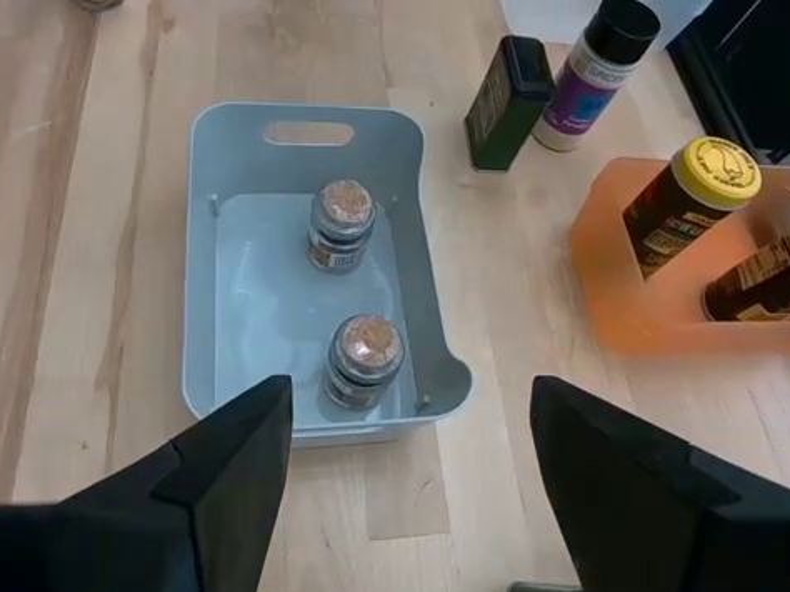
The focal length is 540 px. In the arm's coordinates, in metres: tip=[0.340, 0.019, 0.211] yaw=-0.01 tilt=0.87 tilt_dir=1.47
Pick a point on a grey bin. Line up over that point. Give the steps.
Grey bin: pixel (267, 307)
Where the gripper would land: (336, 522)
Error right in the picture ~ -0.048 m
Error up in the picture ~ 0.129 m
Picture right, in the arm's axes = (cos(yaw), sin(yaw)) = (cos(-0.01), sin(-0.01)) = (1.000, -0.010)
Picture up, in the arm's axes = (-sin(yaw), cos(yaw)) = (0.010, 1.000)
Move = error right * picture right + error up * picture up = -0.048 * (1.000, -0.010) + 0.129 * (0.010, 1.000) = (-0.047, 0.129) m
Target = tip + move = (0.340, 0.019) + (-0.047, 0.129) = (0.293, 0.148) m
Distance to move = sqrt((-0.047)**2 + 0.129**2) = 0.137 m
Lined up before the move (within 0.02 m)? 0.137 >= 0.02, so no
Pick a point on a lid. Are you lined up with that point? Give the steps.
Lid: pixel (719, 175)
Where the gripper would land: (336, 522)
Error right in the picture ~ 0.211 m
Error up in the picture ~ 0.178 m
Picture right, in the arm's axes = (cos(yaw), sin(yaw)) = (cos(-0.01), sin(-0.01)) = (1.000, -0.010)
Picture up, in the arm's axes = (-sin(yaw), cos(yaw)) = (0.010, 1.000)
Move = error right * picture right + error up * picture up = 0.211 * (1.000, -0.010) + 0.178 * (0.010, 1.000) = (0.213, 0.176) m
Target = tip + move = (0.340, 0.019) + (0.213, 0.176) = (0.553, 0.195) m
Distance to move = sqrt(0.213**2 + 0.176**2) = 0.276 m
Lined up (within 0.02 m)? 0.276 >= 0.02, so no
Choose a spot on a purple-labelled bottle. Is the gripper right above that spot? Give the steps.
Purple-labelled bottle: pixel (619, 34)
Where the gripper would land: (336, 522)
Error right in the picture ~ 0.177 m
Error up in the picture ~ 0.297 m
Picture right, in the arm's axes = (cos(yaw), sin(yaw)) = (cos(-0.01), sin(-0.01)) = (1.000, -0.010)
Picture up, in the arm's axes = (-sin(yaw), cos(yaw)) = (0.010, 1.000)
Move = error right * picture right + error up * picture up = 0.177 * (1.000, -0.010) + 0.297 * (0.010, 1.000) = (0.180, 0.295) m
Target = tip + move = (0.340, 0.019) + (0.180, 0.295) = (0.520, 0.314) m
Distance to move = sqrt(0.180**2 + 0.295**2) = 0.346 m
Lined up (within 0.02 m)? 0.346 >= 0.02, so no
